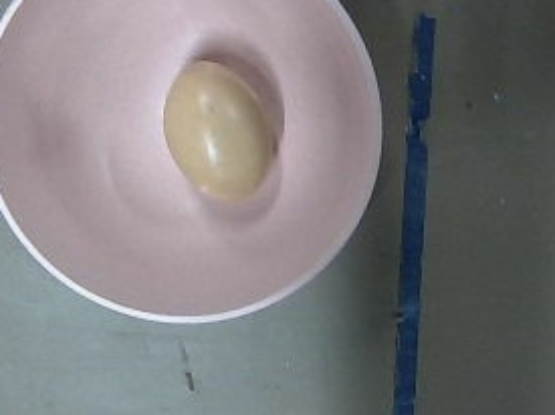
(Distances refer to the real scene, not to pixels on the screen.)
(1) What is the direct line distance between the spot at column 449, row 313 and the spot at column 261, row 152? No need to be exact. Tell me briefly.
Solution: Just about 4 inches.
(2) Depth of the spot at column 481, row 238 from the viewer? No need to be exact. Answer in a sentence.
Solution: It's 14 inches away.
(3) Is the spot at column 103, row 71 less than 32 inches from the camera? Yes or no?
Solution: yes
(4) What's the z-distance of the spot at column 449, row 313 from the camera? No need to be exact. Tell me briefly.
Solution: Maybe 15 inches.
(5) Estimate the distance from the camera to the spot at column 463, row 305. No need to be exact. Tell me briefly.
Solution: 14 inches, roughly.
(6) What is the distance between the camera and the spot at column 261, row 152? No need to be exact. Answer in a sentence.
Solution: It's roughly 14 inches from the lens.
